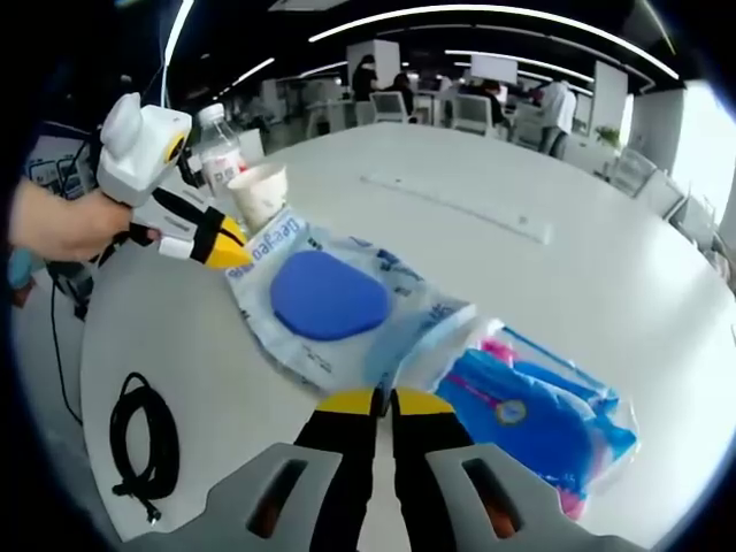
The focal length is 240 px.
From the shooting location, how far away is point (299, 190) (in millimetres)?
370

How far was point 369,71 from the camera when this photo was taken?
88.28 inches

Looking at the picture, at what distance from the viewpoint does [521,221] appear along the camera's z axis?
277 millimetres

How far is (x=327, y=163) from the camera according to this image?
470mm

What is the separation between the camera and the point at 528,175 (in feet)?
1.37

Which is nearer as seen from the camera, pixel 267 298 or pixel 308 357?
pixel 308 357

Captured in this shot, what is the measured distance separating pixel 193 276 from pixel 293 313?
17.2 cm

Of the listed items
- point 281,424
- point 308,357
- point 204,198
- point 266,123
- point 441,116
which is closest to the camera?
point 281,424

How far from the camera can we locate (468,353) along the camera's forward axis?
0.11 metres

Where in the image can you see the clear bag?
[336, 359]

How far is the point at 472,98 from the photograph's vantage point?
1.74 m

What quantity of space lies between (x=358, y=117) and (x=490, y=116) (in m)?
1.84

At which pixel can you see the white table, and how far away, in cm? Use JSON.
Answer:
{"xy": [483, 276], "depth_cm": 20.8}

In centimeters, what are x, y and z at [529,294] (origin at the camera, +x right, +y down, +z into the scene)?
(13.2, 1.3, 18.9)

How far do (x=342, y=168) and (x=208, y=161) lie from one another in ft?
0.90

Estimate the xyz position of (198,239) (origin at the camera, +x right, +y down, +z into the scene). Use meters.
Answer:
(-0.156, -0.035, 0.163)

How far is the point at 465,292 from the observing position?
0.641 feet

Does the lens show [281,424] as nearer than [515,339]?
Yes

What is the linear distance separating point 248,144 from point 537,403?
7.254 feet
